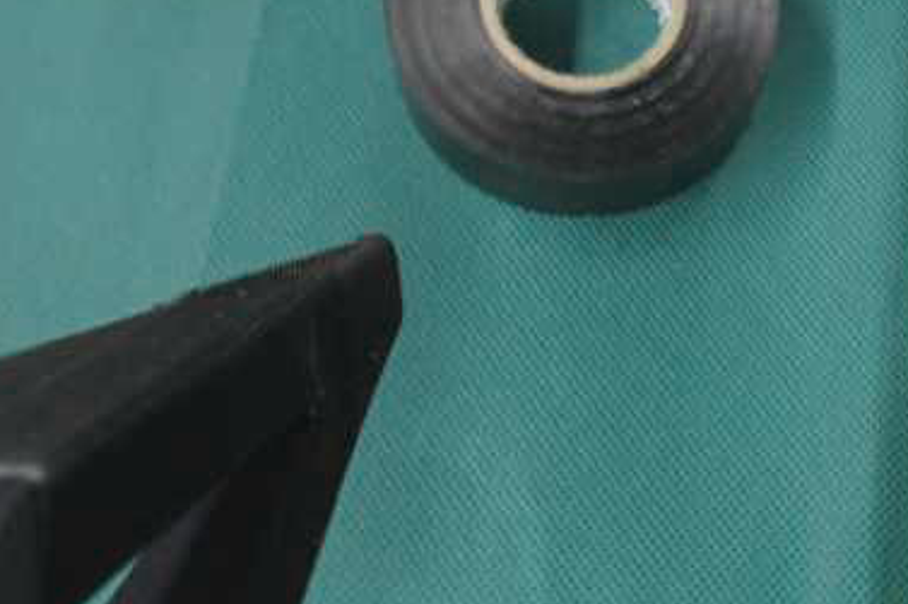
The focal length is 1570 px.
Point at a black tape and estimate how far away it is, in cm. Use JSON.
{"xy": [552, 147], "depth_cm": 26.7}
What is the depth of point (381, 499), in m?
0.263
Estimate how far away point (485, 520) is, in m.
0.263
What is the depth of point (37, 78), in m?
0.283
